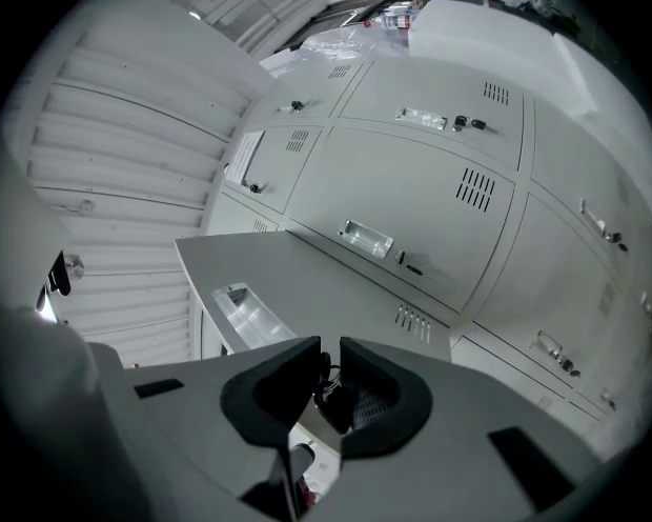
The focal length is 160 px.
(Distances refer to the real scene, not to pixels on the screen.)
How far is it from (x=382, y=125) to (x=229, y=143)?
1.678m

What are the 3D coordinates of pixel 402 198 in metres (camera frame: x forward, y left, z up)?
(0.262, -0.139, 0.115)

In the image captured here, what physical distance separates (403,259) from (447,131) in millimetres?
275

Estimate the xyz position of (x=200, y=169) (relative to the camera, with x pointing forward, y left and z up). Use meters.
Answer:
(1.168, 1.204, 0.864)

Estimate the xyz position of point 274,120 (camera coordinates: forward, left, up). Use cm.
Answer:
(43.7, 18.2, 49.2)

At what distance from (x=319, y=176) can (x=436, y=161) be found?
25.1 centimetres

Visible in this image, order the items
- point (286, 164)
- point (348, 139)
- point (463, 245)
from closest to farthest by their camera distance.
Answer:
point (463, 245), point (348, 139), point (286, 164)

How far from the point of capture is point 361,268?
302mm

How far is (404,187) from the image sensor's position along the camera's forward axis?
0.259m

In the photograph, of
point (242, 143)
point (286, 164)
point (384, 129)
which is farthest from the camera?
point (242, 143)

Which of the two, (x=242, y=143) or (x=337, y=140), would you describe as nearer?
(x=337, y=140)

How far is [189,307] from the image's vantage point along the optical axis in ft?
5.412

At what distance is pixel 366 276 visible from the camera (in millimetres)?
298

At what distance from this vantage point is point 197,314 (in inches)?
63.12

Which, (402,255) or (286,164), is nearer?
(402,255)

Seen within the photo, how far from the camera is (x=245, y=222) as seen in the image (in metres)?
0.487

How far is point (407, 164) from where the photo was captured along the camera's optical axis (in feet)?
0.831

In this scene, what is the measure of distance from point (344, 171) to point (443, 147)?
20.5cm

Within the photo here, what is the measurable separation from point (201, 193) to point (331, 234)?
1.703 metres

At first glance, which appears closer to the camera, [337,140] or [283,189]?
[337,140]

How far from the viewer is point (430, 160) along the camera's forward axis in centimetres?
23.2

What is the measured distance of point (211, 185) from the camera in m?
1.336

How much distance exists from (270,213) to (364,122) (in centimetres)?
33.3
